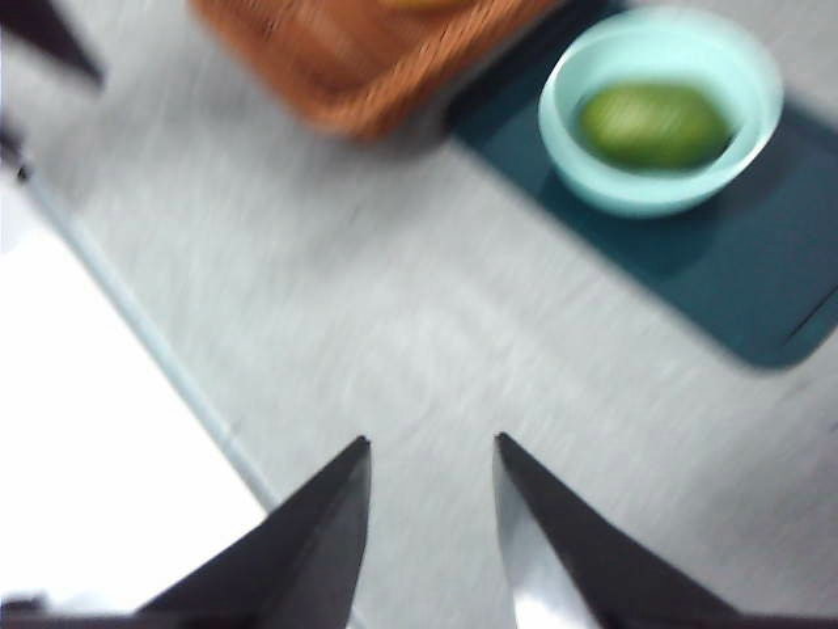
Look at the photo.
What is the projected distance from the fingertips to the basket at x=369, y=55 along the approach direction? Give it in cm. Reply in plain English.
Depth-wise, along the approach, the basket at x=369, y=55 lies in front of the fingers by 37.0 cm.
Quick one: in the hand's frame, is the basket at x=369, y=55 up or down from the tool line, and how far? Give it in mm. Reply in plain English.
The up/down move of the end effector in its own frame that lines it up with the basket at x=369, y=55 is 91 mm up.
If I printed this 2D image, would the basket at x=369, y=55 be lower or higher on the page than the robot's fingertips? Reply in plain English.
The basket at x=369, y=55 is higher in the 2D image.
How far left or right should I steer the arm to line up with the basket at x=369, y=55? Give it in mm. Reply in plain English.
To be in line with the basket at x=369, y=55, the fingertips should slide 44 mm to the left.
